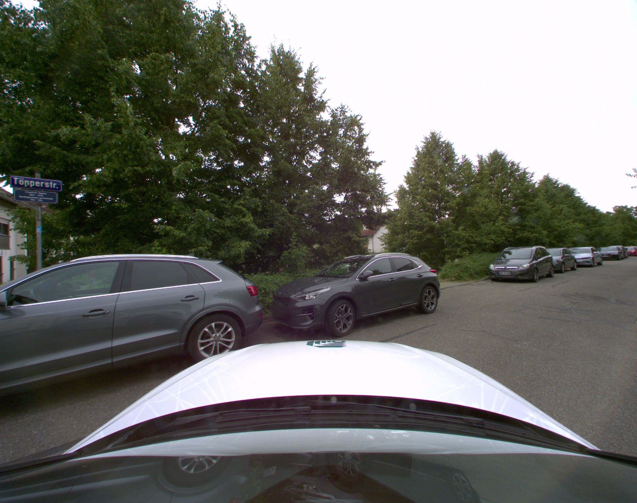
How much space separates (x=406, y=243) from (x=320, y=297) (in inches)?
590

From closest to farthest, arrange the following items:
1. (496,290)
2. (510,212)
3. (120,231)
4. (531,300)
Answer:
(531,300)
(120,231)
(496,290)
(510,212)

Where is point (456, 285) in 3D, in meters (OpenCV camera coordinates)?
(5.90, 1.52, 10.53)

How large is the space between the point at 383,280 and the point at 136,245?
7.10m

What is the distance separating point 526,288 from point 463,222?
792 centimetres

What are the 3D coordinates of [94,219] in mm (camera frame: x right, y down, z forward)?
(-7434, -996, 7766)

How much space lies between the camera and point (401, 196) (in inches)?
720

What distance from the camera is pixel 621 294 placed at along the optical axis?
7.50 m

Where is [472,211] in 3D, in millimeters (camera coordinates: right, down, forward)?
(9234, -2340, 14664)

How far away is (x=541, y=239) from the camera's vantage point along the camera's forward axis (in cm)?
1999

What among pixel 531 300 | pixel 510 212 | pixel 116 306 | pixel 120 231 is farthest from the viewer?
pixel 510 212

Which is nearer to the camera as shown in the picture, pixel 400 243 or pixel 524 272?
pixel 524 272

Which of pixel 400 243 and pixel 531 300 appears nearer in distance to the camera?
pixel 531 300

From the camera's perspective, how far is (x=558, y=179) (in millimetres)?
32598

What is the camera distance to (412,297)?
5.47 meters

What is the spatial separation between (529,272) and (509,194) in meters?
15.0

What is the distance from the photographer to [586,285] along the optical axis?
9102mm

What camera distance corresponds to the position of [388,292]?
502 centimetres

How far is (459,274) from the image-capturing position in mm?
12338

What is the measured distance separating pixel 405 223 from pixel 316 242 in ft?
24.3

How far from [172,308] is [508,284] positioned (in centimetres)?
1206

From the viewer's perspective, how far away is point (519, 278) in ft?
34.1
